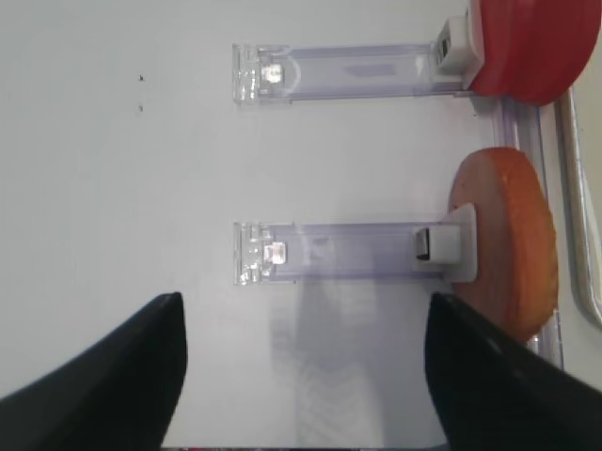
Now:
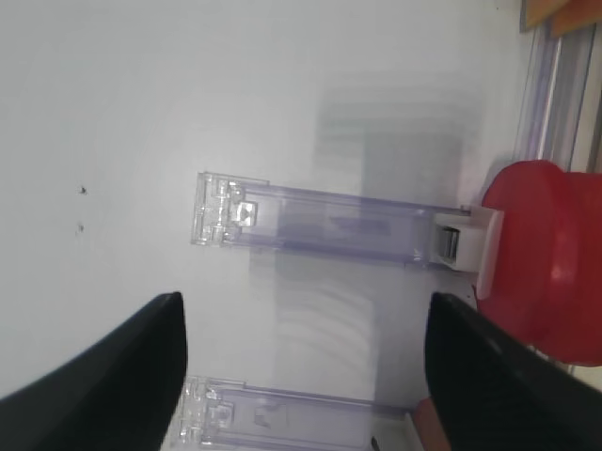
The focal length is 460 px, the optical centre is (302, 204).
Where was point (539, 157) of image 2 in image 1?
out of view
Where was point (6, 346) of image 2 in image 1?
[77, 215]
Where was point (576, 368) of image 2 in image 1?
[585, 162]
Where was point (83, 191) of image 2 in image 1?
[141, 79]
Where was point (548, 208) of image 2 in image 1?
out of view
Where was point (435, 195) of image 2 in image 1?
[428, 37]
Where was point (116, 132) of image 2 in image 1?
[164, 27]
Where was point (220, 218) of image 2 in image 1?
[254, 79]
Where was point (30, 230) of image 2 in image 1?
[97, 113]
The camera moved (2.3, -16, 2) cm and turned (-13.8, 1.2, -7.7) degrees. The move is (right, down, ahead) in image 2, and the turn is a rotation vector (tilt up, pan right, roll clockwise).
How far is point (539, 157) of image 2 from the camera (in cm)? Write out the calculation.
In image 1: out of view, so can't triangulate
Depth by eye ≈ 24.3 cm
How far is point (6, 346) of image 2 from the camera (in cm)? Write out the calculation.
In image 1: (77, 215)
Lens distortion: small
Corrected for the turn = (77, 215) rotated by (13.8, -1.2, 7.7) degrees = (66, 70)
Parallax in y = 70 − 346 = -276 px
Pixels from centre = 70 − 204 = -134 px
Depth = (focal length × move down − pixels from centre × move ahead) ÷ parallax = (460 × (-16) − (-134) × 2) ÷ (-276) = (-7360 − (-268)) ÷ (-276) = -7092 ÷ (-276) = 25.7 cm
